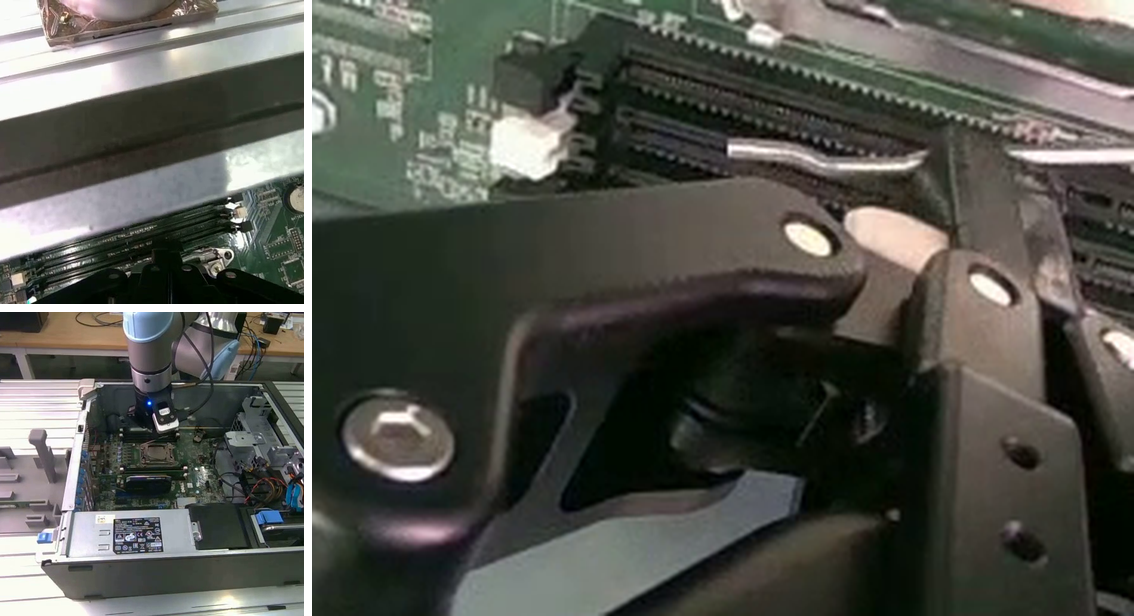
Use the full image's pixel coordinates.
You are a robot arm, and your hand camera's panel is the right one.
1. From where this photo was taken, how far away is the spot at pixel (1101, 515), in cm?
The camera is 10.3 cm from the spot at pixel (1101, 515).
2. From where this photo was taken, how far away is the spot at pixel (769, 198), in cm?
The camera is 11.5 cm from the spot at pixel (769, 198).
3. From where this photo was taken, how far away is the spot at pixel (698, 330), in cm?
The camera is 10.2 cm from the spot at pixel (698, 330).
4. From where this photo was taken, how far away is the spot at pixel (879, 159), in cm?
The camera is 17.0 cm from the spot at pixel (879, 159).
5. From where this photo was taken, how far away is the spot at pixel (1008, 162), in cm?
The camera is 14.9 cm from the spot at pixel (1008, 162).
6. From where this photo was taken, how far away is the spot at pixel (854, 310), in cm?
The camera is 11.3 cm from the spot at pixel (854, 310).
